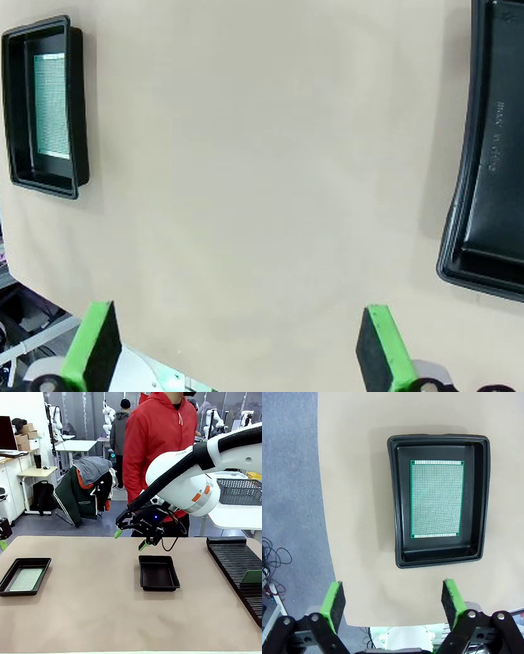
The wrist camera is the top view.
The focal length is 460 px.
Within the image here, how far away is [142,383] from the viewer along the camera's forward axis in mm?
684

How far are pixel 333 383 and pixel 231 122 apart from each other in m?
0.24

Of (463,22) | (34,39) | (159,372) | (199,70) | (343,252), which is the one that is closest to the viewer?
(463,22)

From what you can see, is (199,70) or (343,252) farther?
(199,70)

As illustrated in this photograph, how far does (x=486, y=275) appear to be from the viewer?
256 mm

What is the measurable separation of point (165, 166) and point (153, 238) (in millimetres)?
78

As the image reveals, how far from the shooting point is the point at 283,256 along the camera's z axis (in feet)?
1.19

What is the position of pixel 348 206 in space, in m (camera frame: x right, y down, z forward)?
(0.063, 0.008, 0.323)

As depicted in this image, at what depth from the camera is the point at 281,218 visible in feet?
1.16

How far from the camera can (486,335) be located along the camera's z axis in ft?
0.95

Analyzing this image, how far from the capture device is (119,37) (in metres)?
0.40

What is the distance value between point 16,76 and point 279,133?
348 mm

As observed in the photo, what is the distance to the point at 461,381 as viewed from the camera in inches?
12.03

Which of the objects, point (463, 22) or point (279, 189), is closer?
point (463, 22)

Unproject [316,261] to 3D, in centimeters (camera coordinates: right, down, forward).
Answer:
(4.3, 5.2, 34.7)

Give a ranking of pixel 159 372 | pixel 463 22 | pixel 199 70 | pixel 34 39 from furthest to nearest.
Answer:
1. pixel 159 372
2. pixel 34 39
3. pixel 199 70
4. pixel 463 22

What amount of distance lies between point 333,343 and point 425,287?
0.10 metres

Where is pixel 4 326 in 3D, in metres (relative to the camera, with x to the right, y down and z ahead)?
(-1.326, 0.686, 1.996)

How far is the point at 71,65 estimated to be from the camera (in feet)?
1.34

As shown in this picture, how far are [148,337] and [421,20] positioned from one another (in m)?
0.41

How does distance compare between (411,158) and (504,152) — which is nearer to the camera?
(504,152)

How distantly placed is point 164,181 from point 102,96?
11.3 cm

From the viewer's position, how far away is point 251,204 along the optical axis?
36.4 cm
